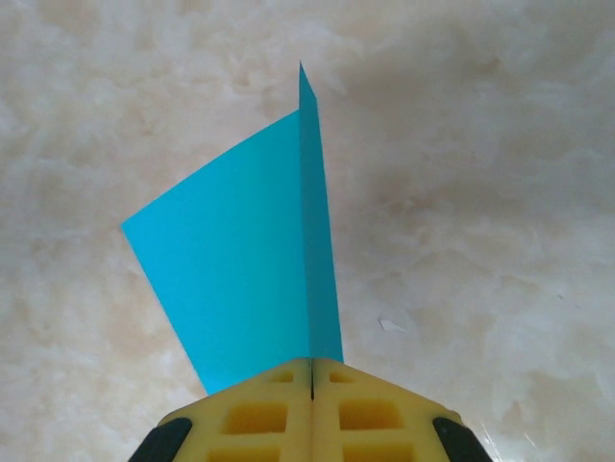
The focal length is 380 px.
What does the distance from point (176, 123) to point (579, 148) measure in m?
0.253

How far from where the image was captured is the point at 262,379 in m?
0.078

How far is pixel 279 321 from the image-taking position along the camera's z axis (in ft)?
0.384

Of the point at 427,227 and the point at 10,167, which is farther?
the point at 10,167

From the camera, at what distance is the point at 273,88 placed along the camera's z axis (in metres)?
0.251

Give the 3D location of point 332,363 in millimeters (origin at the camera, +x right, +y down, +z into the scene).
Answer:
(6, 29, 86)

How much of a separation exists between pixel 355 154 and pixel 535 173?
98 mm

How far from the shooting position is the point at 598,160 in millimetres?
187

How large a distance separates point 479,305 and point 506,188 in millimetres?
65

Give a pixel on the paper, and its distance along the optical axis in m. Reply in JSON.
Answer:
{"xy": [246, 265], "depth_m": 0.117}

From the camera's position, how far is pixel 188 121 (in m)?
0.273

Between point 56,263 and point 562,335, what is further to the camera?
point 56,263

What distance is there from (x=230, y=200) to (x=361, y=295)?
0.433 feet

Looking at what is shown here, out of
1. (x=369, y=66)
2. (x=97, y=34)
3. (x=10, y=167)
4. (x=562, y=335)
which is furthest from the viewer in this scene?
(x=10, y=167)

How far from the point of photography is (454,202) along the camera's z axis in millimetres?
209

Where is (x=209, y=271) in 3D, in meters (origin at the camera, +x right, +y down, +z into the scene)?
(-0.032, 0.012, 0.122)

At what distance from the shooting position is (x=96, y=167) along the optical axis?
0.301 meters

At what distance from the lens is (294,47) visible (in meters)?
0.247
